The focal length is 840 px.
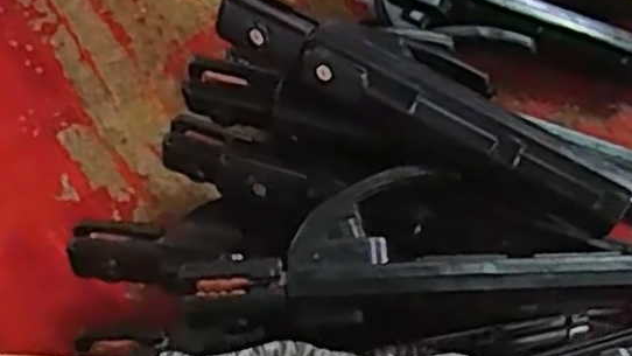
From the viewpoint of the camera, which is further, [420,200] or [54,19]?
[54,19]

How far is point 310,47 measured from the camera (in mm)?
371

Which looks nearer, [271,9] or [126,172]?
[271,9]

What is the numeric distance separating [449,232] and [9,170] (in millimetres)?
252

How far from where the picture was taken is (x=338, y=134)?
1.291ft

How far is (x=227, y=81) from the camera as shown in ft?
1.36

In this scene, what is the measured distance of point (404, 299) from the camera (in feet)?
1.13

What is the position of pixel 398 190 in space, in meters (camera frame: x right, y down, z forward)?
(0.038, 0.006, 0.387)

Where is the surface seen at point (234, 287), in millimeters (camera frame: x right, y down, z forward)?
(-33, 46, 353)

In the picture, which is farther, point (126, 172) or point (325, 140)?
point (126, 172)

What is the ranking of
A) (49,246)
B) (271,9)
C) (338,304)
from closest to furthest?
(338,304) → (271,9) → (49,246)

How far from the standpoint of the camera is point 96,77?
0.50 m

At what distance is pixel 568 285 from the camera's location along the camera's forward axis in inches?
13.52

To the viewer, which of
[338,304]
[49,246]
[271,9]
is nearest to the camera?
[338,304]

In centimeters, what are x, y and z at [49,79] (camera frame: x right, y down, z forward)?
(-15.1, -5.5, 50.4)

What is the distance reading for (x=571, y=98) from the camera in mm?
478

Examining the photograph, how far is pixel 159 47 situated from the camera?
0.51 metres

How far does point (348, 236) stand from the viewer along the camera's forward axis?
35.7cm

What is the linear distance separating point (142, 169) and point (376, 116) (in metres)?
0.16

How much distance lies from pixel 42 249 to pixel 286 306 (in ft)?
0.62

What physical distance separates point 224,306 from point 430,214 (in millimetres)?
105

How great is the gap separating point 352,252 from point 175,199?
15.6cm
